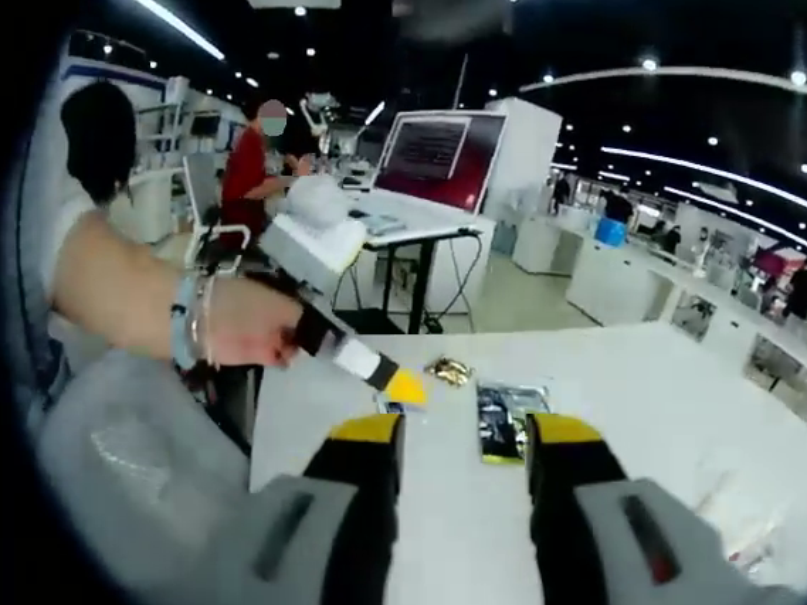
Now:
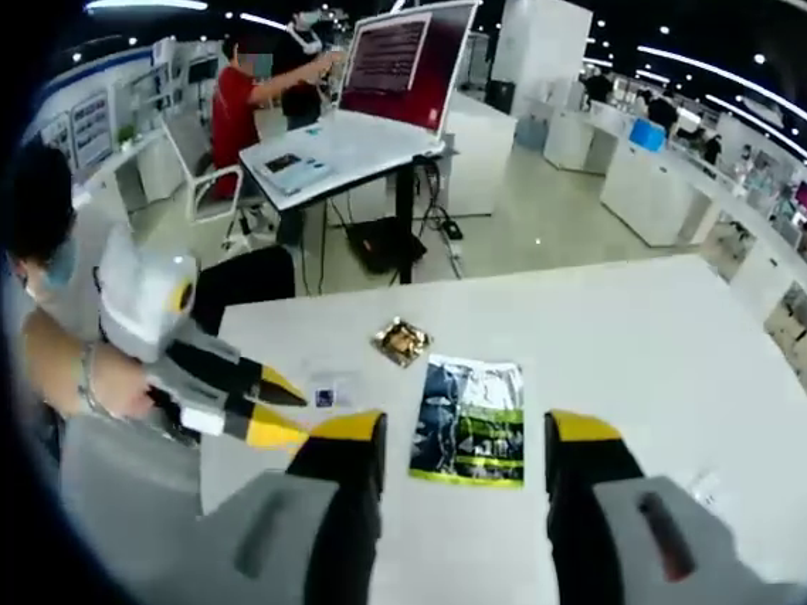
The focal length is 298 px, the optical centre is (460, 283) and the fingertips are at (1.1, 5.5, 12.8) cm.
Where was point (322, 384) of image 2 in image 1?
[390, 398]
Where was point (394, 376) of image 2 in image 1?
[450, 393]
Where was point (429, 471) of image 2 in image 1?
[497, 455]
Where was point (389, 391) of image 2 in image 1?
[448, 403]
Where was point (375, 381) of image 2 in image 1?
[434, 397]
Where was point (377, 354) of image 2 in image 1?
[432, 379]
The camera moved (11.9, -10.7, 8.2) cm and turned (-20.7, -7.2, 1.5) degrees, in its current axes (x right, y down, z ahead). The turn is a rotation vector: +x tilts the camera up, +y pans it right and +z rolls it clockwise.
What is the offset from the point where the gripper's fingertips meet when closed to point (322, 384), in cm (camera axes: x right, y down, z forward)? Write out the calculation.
Same point in image 1: (390, 398)
Lens distortion: too large to triangulate
Estimated depth ≈ 30.7 cm
Right of the camera ≈ -16.2 cm
Down from the camera ≈ 11.9 cm
From the fingertips = (right, down, depth) − fingertips = (-16.2, 11.9, 30.7) − (1.1, 5.5, 12.8) = (-17.3, 6.4, 17.9) cm
Between the fingers? no
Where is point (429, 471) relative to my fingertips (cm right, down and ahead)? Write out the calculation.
Same point in image 1: (497, 455)
Lens distortion: large, but it mostly cancels out here
Without the rotation = (497, 455) rotated by (20.7, 7.2, -1.5) degrees = (532, 333)
Shift in y = 333 − 471 = -138 px
Pixels from centre = 333 − 283 = 50 px
Depth = (focal length × move down − pixels from centre × move ahead) ÷ shift = (298 × (-10.7) − 50 × 8.2) ÷ (-138) = (-3188.6 − 410) ÷ (-138) = -3598.6 ÷ (-138) = 26.1 cm
Right of the camera ≈ -3.3 cm
Down from the camera ≈ 19.4 cm
From the fingertips = (right, down, depth) − fingertips = (-3.3, 19.4, 26.1) − (1.1, 5.5, 12.8) = (-4.4, 13.9, 13.3) cm
Between the fingers? no
